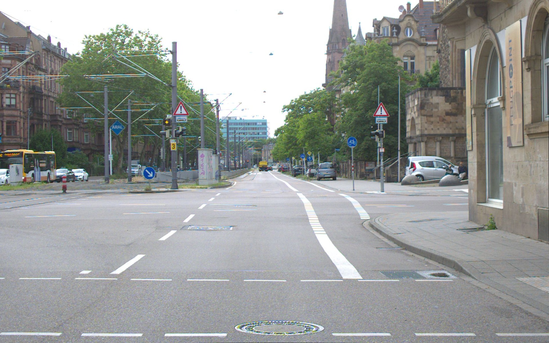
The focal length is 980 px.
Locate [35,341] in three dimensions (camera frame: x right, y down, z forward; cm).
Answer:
(-192, 140, 794)

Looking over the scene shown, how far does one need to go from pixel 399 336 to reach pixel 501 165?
524 inches

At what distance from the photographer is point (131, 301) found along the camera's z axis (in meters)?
10.4

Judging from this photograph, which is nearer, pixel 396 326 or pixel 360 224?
pixel 396 326

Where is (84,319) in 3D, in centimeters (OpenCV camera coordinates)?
(-175, 140, 912)

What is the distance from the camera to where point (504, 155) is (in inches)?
826

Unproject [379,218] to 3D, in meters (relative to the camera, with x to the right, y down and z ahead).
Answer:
(2.84, 1.34, 25.97)

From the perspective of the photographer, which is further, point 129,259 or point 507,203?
point 507,203

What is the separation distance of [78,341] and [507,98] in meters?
12.4

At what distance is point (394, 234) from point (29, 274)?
32.2ft

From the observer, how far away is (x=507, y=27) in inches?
743

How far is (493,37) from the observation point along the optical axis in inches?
789

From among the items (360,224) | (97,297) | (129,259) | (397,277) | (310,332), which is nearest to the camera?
(310,332)

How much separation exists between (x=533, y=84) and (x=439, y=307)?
8092 mm

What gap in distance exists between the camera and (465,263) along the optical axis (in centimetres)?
1365

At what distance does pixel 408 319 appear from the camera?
921 centimetres

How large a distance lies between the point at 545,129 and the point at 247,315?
27.6 ft

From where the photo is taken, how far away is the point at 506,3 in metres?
17.9

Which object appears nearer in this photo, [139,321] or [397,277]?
[139,321]

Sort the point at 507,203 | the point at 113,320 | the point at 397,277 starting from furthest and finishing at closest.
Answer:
the point at 507,203 > the point at 397,277 > the point at 113,320

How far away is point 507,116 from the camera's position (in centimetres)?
2101

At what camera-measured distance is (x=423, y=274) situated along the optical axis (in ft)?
43.4

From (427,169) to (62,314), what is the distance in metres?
56.0
